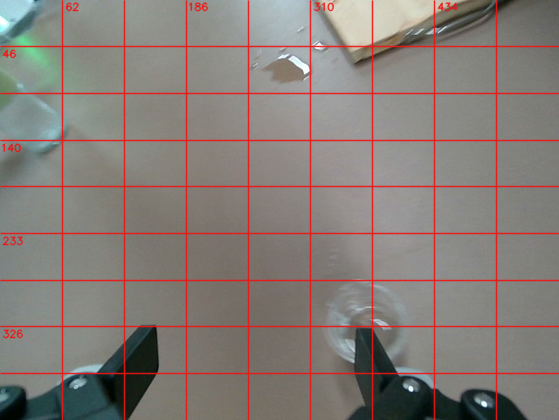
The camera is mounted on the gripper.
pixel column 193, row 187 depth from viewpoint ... 15.3 inches
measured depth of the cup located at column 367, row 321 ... 10.1 inches
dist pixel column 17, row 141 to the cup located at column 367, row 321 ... 22.5 inches
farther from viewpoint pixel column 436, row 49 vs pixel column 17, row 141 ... Pixel column 17, row 141
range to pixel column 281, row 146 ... 14.8 inches
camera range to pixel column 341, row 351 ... 10.0 inches
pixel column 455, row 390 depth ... 8.7 inches
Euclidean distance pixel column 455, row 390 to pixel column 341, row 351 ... 3.1 inches
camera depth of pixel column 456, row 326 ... 9.3 inches
